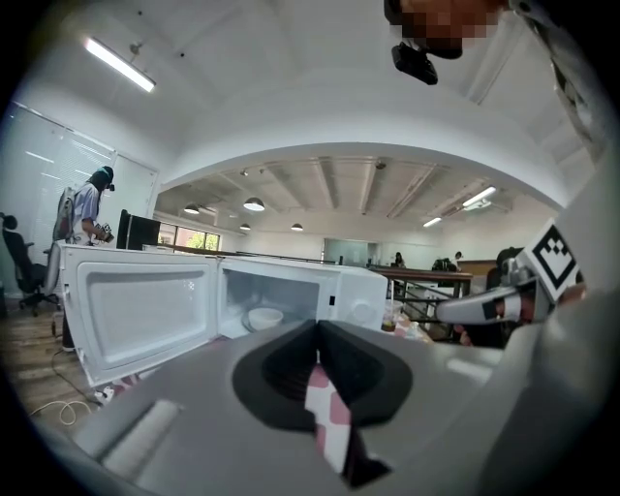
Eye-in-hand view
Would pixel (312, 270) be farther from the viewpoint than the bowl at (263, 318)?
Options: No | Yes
No
